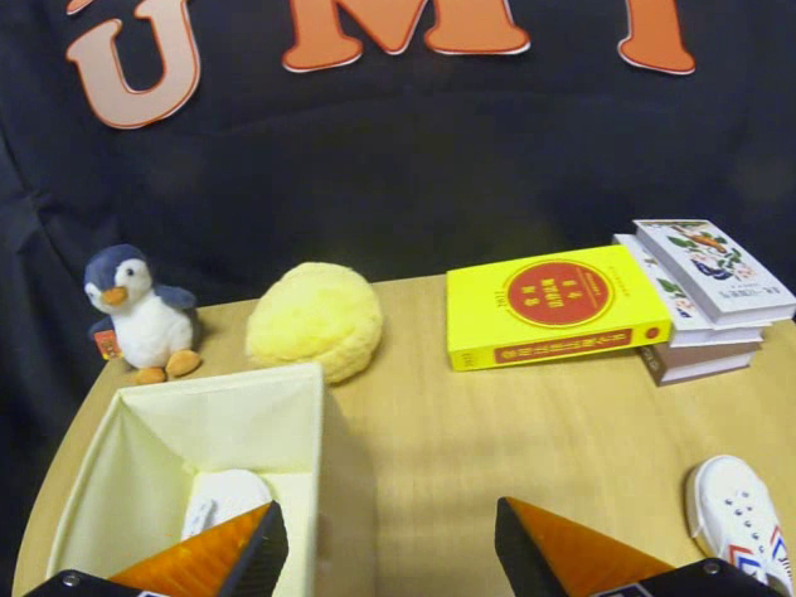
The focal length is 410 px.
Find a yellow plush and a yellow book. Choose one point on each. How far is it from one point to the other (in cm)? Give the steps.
Yellow plush: at (319, 316), depth ≈ 43.7 cm
Yellow book: at (566, 304), depth ≈ 45.6 cm
Offset across the image ≈ 28.5 cm
Depth offset = 45.6 - 43.7 = 1.9 cm
Straight-line distance = sqrt(offset across the image^2 + depth offset^2) = sqrt(28.5^2 + 1.9^2) = 28.6 cm
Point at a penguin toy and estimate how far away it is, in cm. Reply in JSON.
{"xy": [146, 307], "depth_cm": 52.1}
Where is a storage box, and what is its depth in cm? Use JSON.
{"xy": [252, 421], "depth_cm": 31.5}
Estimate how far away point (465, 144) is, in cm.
55.7
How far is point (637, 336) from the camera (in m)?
0.406
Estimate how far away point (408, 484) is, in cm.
37.2
